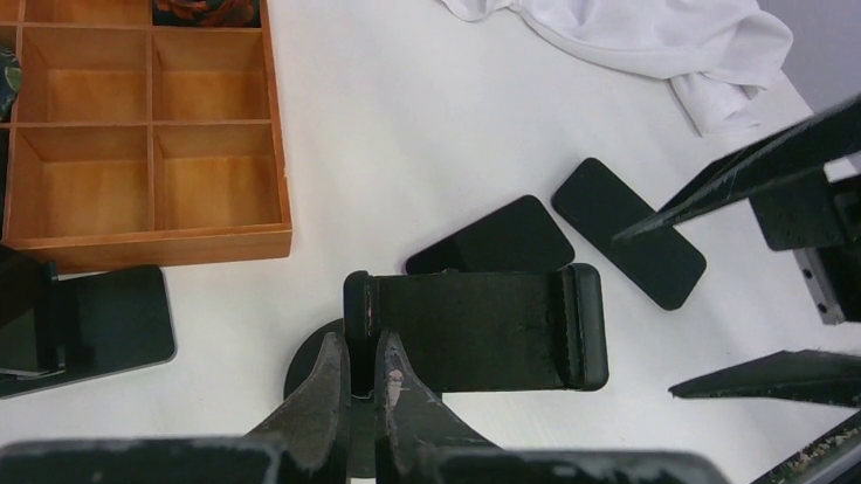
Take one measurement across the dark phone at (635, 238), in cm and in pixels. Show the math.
Real size ≈ 14.6 cm
Edge pixels: (569, 178), (691, 290)
Apparent size = √((691 − 569)² + (290 − 178)²) = 166 px
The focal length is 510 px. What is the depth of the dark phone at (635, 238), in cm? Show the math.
Depth = focal length × real size ÷ apparent size = 510 × 14.6 ÷ 166 = 44.9 cm
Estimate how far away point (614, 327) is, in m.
0.420
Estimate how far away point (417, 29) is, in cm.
48.3
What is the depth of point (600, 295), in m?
0.145
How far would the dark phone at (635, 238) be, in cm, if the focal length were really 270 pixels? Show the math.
Depth = focal length × real size ÷ apparent size = 270 × 14.6 ÷ 166 = 23.7 cm
